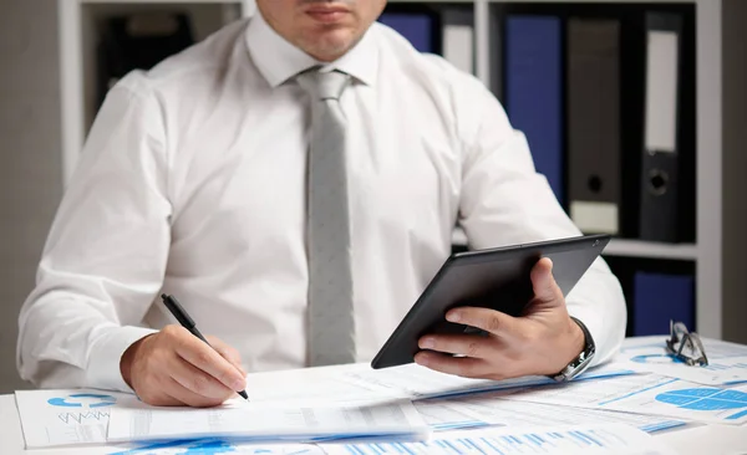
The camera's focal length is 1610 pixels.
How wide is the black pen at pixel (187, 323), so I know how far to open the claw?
1.1 cm
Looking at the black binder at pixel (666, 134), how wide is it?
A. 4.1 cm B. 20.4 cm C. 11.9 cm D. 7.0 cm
D.
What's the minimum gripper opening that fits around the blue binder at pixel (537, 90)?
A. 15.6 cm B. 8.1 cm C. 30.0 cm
B.
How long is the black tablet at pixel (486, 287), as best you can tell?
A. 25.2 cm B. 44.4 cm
A.
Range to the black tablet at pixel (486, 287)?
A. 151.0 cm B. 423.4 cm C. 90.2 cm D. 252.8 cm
A.
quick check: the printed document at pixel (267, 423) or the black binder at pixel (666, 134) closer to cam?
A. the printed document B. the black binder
A.
